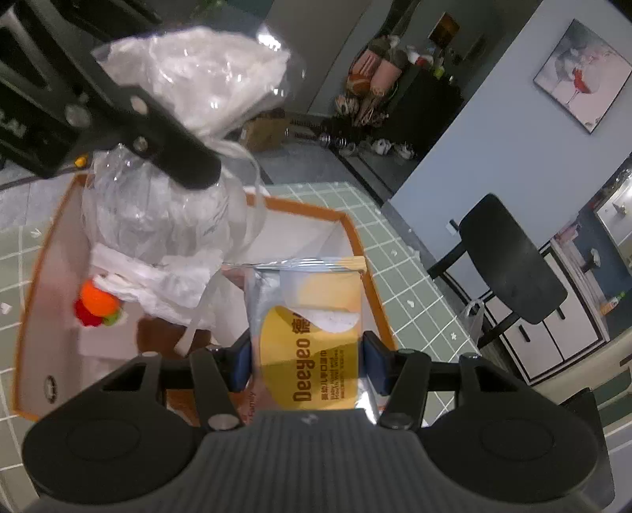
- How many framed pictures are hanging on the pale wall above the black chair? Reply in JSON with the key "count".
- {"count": 1}
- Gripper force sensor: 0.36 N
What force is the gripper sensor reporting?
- 0.36 N
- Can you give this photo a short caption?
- A gripper holds a yellow-labelled packet near an open bin on a table with a green checked cover.
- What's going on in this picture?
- A black gripper is holding a clear packet with a yellow label in front of a white bin with an orange-brown rim, while another black gripper holds a clear plastic bag above the bin, in a room with a black chair and a picture on the wall.
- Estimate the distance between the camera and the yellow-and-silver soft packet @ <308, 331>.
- Maybe 112 millimeters.
